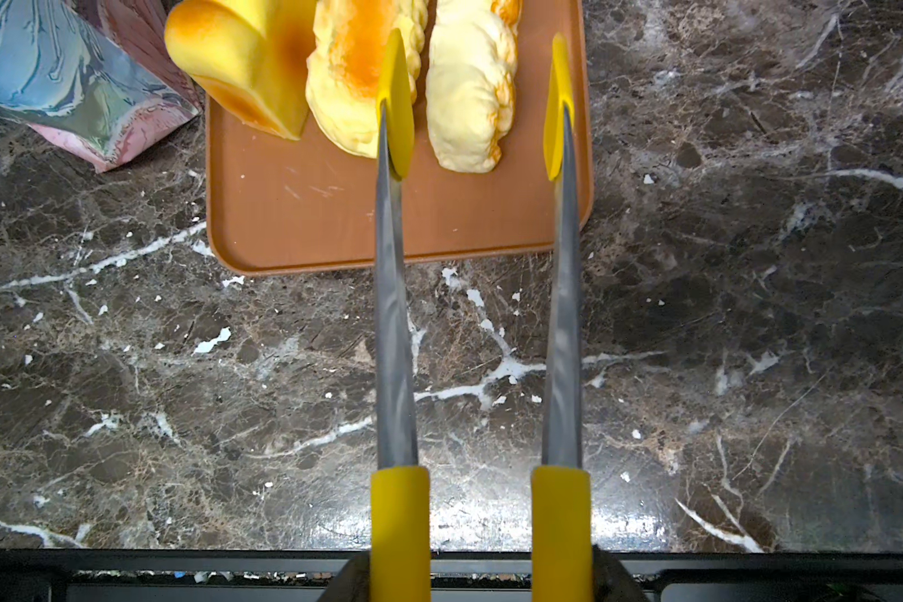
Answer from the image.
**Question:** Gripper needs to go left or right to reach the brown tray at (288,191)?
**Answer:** left

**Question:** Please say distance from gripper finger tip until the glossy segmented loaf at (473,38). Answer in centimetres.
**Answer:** about 23.9 cm

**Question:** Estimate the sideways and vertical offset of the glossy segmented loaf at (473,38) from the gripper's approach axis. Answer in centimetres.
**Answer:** 0.5 cm to the left / 13.7 cm up

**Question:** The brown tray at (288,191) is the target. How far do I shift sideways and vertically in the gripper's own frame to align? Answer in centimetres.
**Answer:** 14.0 cm to the left / 6.0 cm up

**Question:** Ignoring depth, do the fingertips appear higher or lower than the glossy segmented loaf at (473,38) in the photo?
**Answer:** lower

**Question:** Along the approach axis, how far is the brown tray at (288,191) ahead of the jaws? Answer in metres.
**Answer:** about 0.231 m

